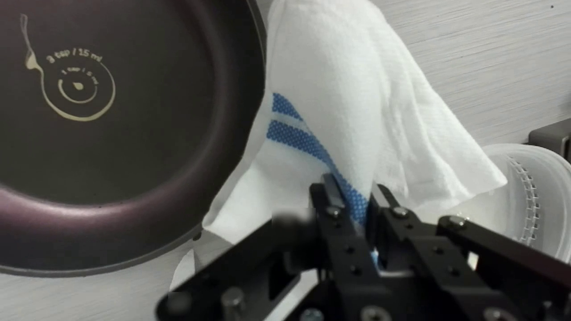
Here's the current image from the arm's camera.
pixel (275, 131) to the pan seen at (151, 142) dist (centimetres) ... 18.1
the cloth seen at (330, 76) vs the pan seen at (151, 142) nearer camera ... cloth
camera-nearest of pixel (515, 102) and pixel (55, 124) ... pixel (55, 124)
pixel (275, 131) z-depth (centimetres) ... 17.8
